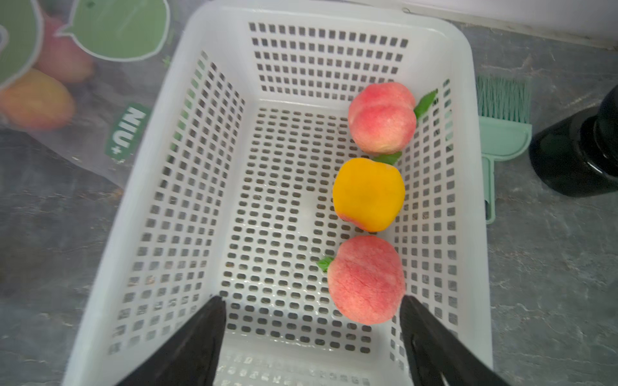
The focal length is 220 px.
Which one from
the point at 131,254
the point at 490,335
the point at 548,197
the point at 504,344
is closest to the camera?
the point at 490,335

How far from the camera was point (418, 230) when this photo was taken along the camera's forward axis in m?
0.21

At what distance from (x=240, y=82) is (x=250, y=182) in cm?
11.6

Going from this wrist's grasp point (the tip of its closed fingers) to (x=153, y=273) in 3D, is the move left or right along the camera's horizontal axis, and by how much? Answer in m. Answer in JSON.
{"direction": "left", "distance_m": 0.134}

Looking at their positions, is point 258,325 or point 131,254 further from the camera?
point 258,325

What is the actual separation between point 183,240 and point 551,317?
0.40 m

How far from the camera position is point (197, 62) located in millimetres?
209

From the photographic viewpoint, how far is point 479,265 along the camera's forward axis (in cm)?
15.0

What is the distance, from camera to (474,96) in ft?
0.59

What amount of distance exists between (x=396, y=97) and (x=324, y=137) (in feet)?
0.32

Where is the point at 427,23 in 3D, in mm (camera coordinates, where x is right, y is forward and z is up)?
(106, 196, 139)

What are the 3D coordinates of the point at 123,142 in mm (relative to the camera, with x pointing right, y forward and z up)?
(-222, 256, 49)

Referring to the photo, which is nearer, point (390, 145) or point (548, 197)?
point (390, 145)

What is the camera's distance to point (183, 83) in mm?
198

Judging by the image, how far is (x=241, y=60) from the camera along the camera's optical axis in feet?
0.83

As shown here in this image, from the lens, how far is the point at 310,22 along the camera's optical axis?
207 millimetres

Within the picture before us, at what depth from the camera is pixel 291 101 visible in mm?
297

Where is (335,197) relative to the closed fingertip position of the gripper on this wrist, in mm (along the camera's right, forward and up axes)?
(25, 127, 42)

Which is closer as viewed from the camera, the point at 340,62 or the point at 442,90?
the point at 442,90

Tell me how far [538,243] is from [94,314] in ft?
1.41

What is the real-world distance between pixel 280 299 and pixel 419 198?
178 millimetres

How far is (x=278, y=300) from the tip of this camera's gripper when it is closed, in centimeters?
16.6

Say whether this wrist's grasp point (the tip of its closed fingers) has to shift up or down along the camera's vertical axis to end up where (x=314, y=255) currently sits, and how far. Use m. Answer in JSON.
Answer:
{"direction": "down", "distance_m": 0.022}

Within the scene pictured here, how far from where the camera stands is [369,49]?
0.21m

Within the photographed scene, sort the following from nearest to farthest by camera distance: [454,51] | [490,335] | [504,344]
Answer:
1. [490,335]
2. [454,51]
3. [504,344]

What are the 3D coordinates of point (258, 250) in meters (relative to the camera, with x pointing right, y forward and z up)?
(-0.062, 0.258, -0.069)

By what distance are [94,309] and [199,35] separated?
0.23 m
